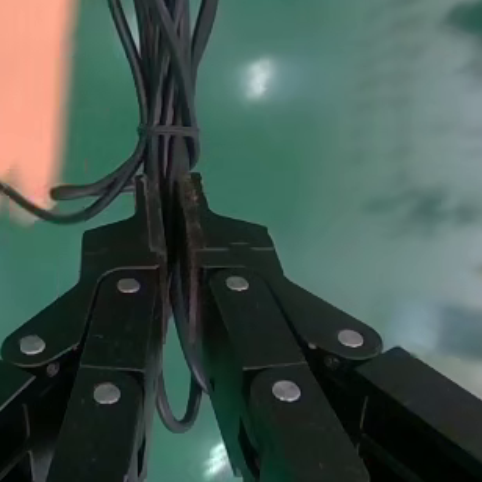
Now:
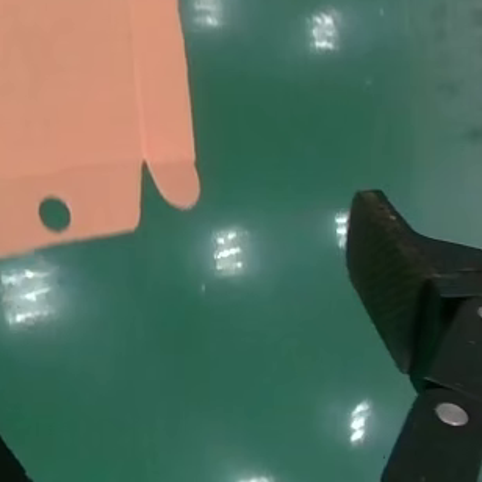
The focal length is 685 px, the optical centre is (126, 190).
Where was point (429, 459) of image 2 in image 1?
on the gripper
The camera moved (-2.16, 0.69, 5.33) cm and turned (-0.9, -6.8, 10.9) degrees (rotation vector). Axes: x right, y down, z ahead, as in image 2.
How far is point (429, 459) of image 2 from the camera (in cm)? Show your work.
Same point in image 1: it moves with the camera, so can't triangulate
Depth by eye ~ 7.9 cm
